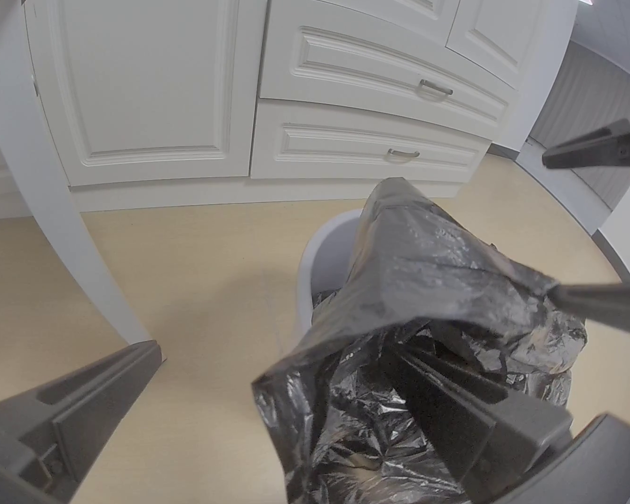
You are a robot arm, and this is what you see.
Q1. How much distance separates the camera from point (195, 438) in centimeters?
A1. 25.5 centimetres

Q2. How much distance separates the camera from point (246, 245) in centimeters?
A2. 49.2 centimetres

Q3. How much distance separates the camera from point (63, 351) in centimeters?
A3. 24.1 centimetres

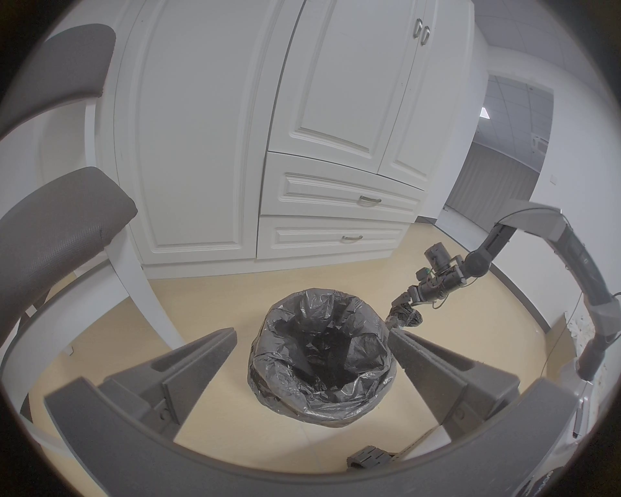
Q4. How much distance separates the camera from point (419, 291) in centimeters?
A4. 39.2 centimetres

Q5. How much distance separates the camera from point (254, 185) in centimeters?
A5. 43.3 centimetres

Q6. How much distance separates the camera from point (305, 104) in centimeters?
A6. 34.4 centimetres

